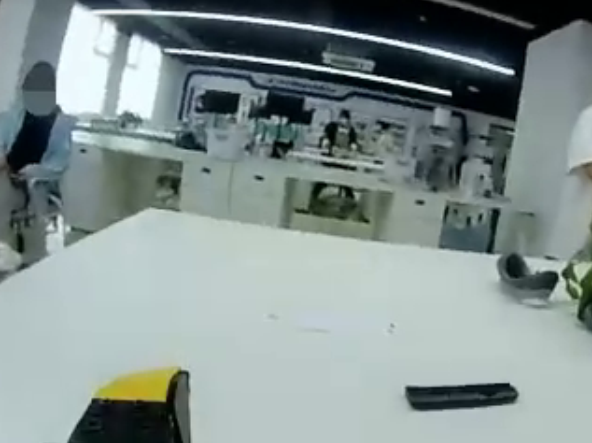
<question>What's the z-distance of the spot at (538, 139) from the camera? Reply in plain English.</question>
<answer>From the viewpoint of this photo, the spot at (538, 139) is 204 cm away.</answer>
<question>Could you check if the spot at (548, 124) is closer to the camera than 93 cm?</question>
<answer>No.</answer>
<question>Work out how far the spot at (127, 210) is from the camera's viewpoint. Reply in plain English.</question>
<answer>The z-distance from the camera to the spot at (127, 210) is 289 cm.</answer>
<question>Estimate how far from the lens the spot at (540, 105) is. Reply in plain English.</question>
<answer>The z-distance from the camera to the spot at (540, 105) is 205 cm.</answer>
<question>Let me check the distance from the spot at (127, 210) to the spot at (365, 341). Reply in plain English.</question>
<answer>The real-world distance between the spot at (127, 210) and the spot at (365, 341) is approximately 273 cm.</answer>
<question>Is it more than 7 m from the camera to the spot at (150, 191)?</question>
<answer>No.</answer>
